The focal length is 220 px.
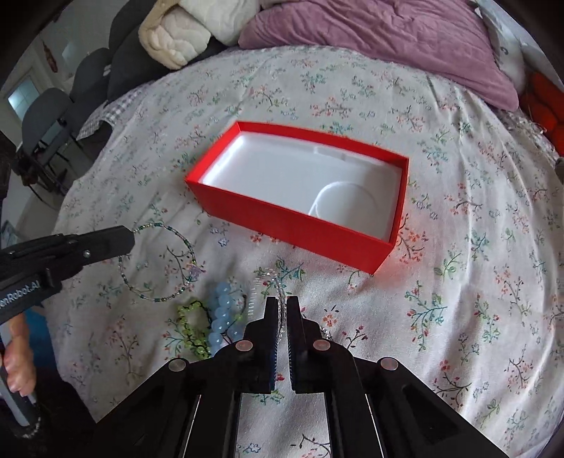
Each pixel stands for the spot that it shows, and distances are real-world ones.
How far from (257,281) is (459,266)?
0.635 feet

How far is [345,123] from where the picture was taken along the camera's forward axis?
0.803ft

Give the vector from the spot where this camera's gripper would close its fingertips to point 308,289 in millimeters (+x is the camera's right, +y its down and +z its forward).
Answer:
(20, -3, 42)

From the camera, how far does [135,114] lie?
40.7 cm

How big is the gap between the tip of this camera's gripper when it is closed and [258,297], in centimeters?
5.1

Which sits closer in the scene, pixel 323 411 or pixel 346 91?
pixel 323 411

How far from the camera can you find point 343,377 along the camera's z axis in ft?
0.202

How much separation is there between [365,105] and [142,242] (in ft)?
1.150

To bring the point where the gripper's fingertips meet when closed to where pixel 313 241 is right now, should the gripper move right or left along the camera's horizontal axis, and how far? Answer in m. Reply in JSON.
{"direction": "right", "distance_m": 0.023}

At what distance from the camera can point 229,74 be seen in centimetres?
31.8

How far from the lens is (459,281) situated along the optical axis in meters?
0.153

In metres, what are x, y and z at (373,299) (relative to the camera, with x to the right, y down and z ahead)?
(0.072, 0.041, 0.160)

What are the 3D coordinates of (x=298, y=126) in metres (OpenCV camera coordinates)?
(0.021, -0.160, 0.254)

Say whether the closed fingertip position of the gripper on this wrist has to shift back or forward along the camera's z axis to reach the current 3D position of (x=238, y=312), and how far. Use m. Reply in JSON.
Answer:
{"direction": "forward", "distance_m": 0.045}

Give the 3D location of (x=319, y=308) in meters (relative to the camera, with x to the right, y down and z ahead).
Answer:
(0.029, 0.048, 0.166)

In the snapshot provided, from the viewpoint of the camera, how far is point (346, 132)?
0.236 metres

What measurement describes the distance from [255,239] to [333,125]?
0.595 feet

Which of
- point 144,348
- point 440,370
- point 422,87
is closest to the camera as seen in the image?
point 440,370

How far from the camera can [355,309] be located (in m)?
0.160

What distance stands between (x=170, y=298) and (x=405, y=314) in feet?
0.693

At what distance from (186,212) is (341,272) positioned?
174mm

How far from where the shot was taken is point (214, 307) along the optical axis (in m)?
0.181

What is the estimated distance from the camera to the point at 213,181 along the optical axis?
19.3cm

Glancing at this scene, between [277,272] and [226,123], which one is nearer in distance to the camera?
[277,272]

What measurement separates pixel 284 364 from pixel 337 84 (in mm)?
376

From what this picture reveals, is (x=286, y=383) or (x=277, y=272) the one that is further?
(x=277, y=272)

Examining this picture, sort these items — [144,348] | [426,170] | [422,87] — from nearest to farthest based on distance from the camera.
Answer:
1. [144,348]
2. [426,170]
3. [422,87]
